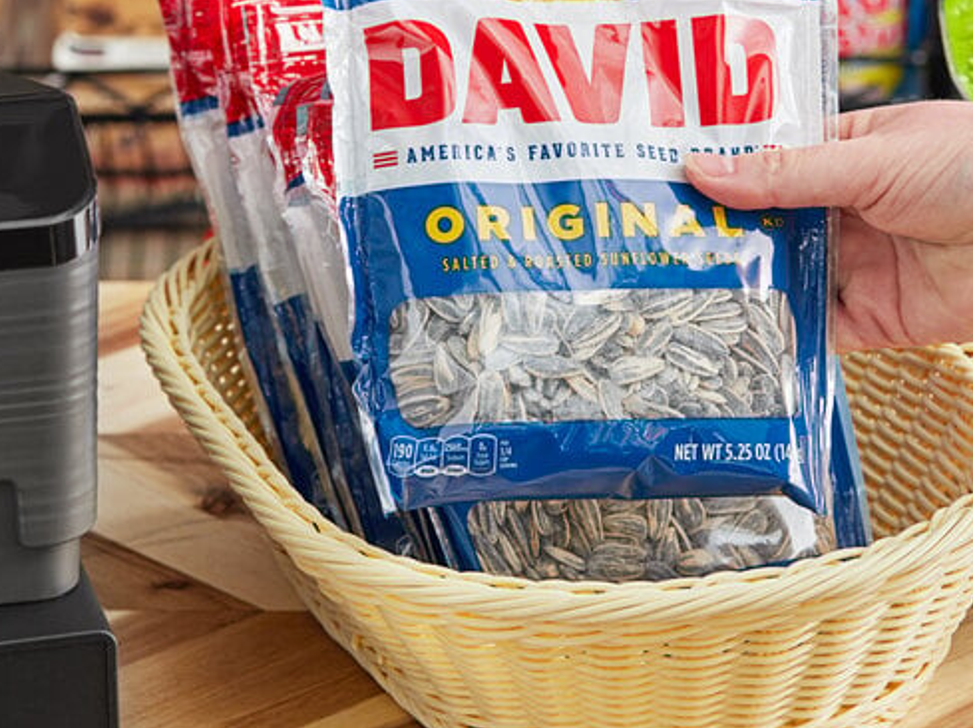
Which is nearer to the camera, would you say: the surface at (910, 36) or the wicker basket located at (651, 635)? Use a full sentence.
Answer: Between the surface at (910, 36) and the wicker basket located at (651, 635), the one that comes first in depth is the wicker basket located at (651, 635).
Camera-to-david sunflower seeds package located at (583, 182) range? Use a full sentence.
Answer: The david sunflower seeds package located at (583, 182) appears at a camera distance of 0.708 m.
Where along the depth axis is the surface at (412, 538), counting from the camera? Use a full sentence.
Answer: The z-distance from the camera to the surface at (412, 538) is 0.721 m.
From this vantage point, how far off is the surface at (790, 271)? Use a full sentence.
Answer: Relative to the camera, the surface at (790, 271) sits at a depth of 0.721 m.
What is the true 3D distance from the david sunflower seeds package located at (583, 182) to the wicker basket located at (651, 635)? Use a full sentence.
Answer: Taking depth into account, the david sunflower seeds package located at (583, 182) and the wicker basket located at (651, 635) are 0.126 m apart.
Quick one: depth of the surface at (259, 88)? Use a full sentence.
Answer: Looking through the camera, the surface at (259, 88) is about 0.782 m away.
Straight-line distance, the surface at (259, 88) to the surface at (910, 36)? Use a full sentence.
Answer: The distance from the surface at (259, 88) to the surface at (910, 36) is 0.708 m.
